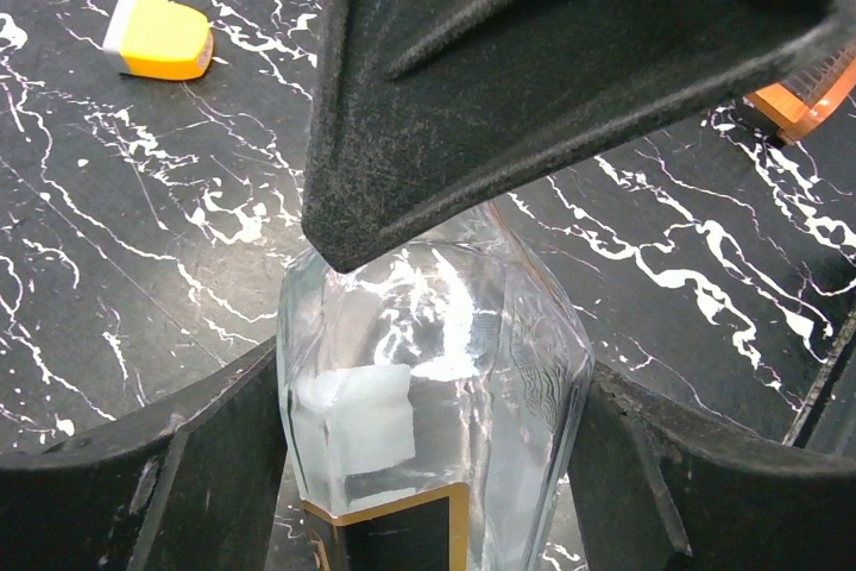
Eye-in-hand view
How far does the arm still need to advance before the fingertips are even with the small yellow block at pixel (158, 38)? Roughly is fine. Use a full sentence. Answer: Along the tool axis, the small yellow block at pixel (158, 38) sits beyond the tool tip by 22 centimeters.
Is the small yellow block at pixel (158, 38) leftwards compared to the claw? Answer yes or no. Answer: yes
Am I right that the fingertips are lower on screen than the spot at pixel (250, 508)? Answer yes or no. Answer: No.
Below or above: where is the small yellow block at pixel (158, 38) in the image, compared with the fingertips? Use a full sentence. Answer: In the image, the small yellow block at pixel (158, 38) is above the fingertips.
